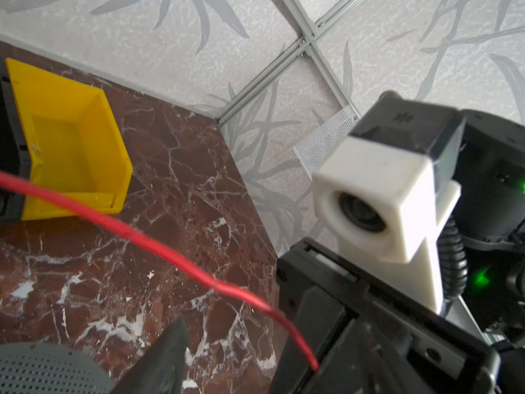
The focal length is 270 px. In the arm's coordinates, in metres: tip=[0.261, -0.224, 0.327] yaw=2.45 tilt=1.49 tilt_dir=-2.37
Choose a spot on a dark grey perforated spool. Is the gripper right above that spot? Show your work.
Dark grey perforated spool: at (22, 384)
Spot straight below the gripper: below the picture
Error right in the picture ~ -0.006 m
Error up in the picture ~ 0.048 m
Picture right, in the arm's axes = (cos(yaw), sin(yaw)) = (cos(2.45), sin(2.45)) = (-0.770, 0.638)
Picture up, in the arm's axes = (-sin(yaw), cos(yaw)) = (-0.638, -0.770)
Move = error right * picture right + error up * picture up = -0.006 * (-0.770, 0.638) + 0.048 * (-0.638, -0.770) = (-0.026, -0.041) m
New position = tip + move = (0.261, -0.224) + (-0.026, -0.041) = (0.235, -0.265) m
Distance to move = sqrt((-0.026)**2 + (-0.041)**2) = 0.049 m
Lined up (within 0.02 m)? 0.049 >= 0.02, so no
